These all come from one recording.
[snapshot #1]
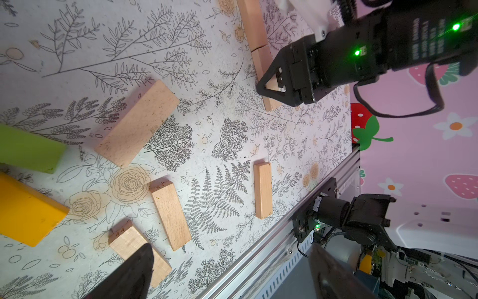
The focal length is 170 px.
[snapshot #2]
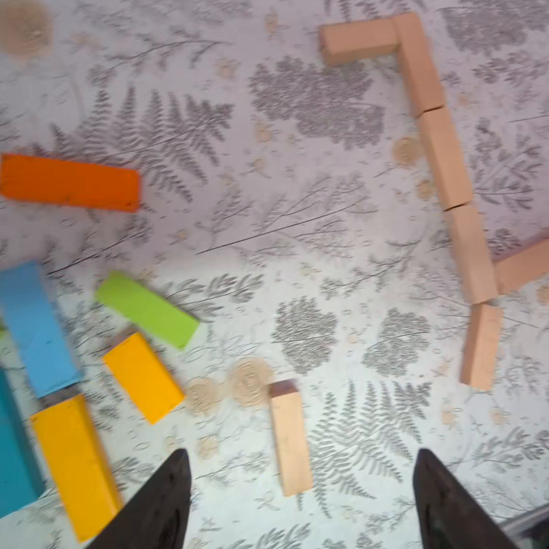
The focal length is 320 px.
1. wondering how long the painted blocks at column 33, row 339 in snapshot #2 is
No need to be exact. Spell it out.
nine centimetres
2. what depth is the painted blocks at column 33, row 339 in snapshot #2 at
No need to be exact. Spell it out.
twenty-two centimetres
